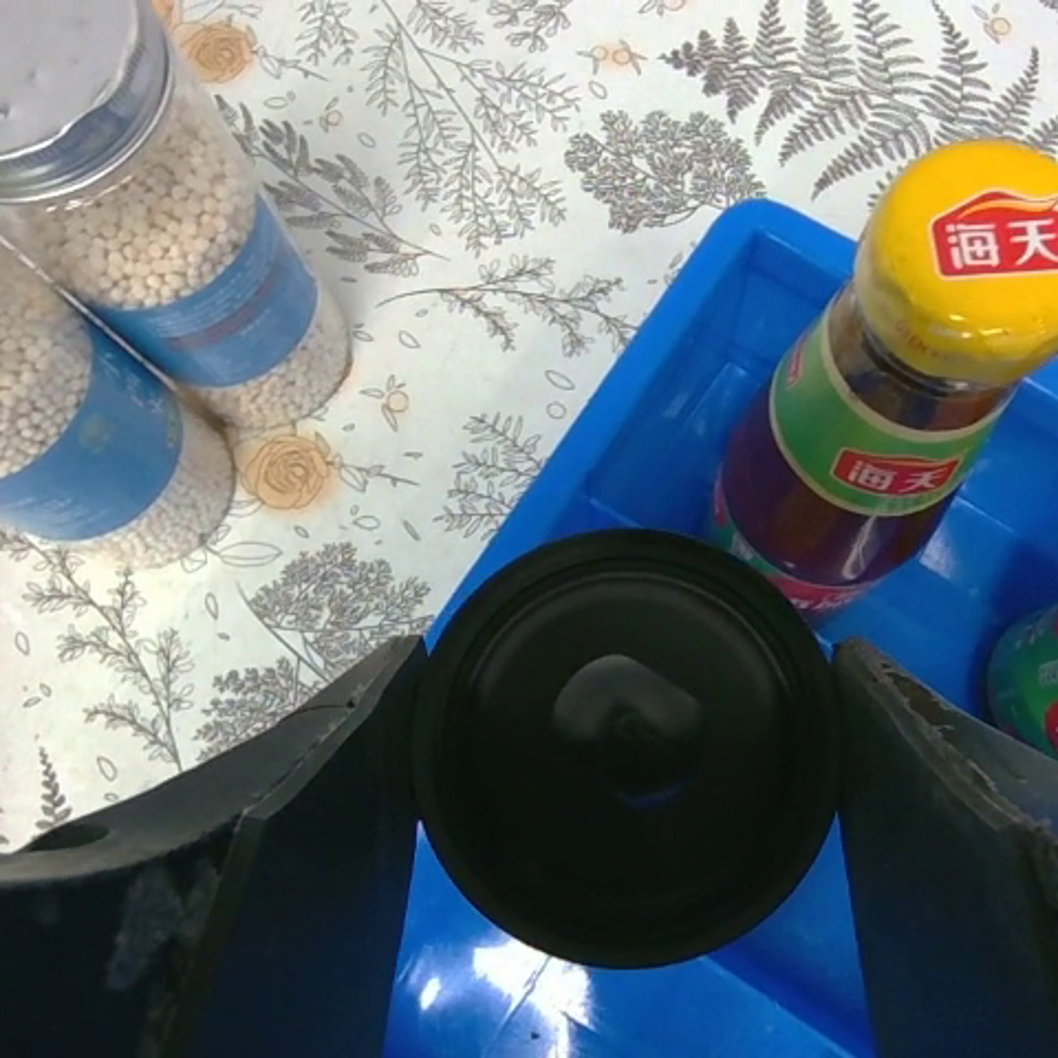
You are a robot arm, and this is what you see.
The black domed cap seen at (622,737) has a width of six centimetres.
Between the black domed cap seen at (622,737) and the silver-lidded jar seen at (38,100), the greater distance from the camera belongs to the silver-lidded jar.
